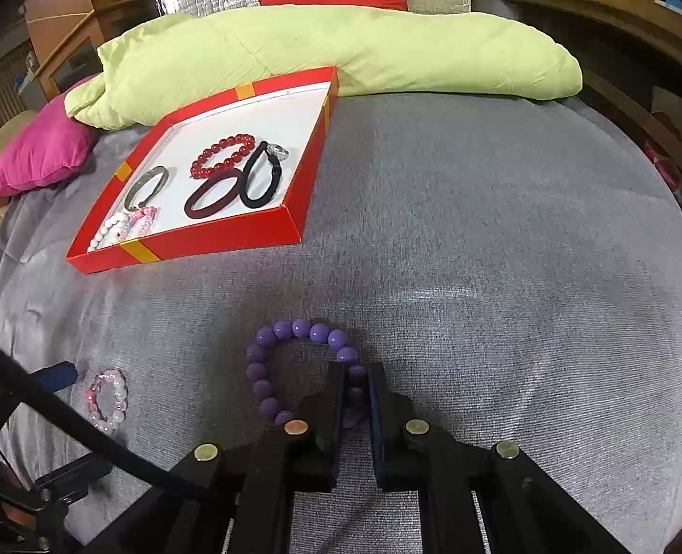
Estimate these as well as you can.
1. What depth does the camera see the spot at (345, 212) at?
18.6 cm
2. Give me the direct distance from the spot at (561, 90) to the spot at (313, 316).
41.3 cm
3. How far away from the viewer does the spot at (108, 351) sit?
15.6 cm
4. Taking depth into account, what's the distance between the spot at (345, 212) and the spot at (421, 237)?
5.2 cm
